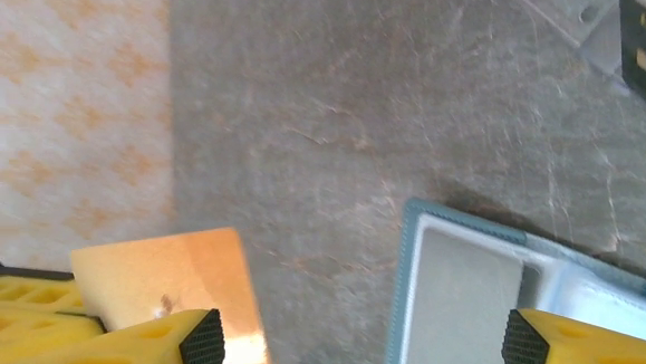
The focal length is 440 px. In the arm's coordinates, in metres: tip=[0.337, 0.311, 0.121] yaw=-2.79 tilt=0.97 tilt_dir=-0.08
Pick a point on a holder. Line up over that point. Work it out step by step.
Holder: pixel (407, 291)
Where the gripper would land: (591, 246)
Offset right in the picture ~ -0.078 m
Offset up in the picture ~ -0.038 m
Picture right, in the arm's axes = (cos(yaw), sin(yaw)) = (cos(-2.79), sin(-2.79)) = (-0.939, -0.344)
Picture up, in the arm's axes = (-sin(yaw), cos(yaw)) = (0.344, -0.939)
Move = offset right * picture right + offset up * picture up = -0.078 * (-0.939, -0.344) + (-0.038) * (0.344, -0.939) = (0.060, 0.063) m
New position = tip + move = (0.337, 0.311) + (0.060, 0.063) = (0.397, 0.374) m
Distance to move = sqrt(0.060**2 + 0.063**2) = 0.087 m
Lined up to begin with (within 0.02 m)? 0.087 >= 0.02, so no
